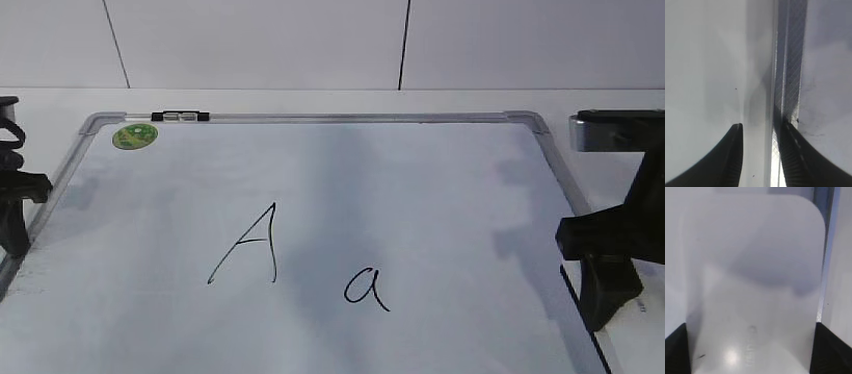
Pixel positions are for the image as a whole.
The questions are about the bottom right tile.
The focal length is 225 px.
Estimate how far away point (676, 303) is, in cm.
20.6
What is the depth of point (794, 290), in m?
0.098
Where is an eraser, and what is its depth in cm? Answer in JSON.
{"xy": [754, 293], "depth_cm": 9.8}
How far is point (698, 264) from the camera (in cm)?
9.3
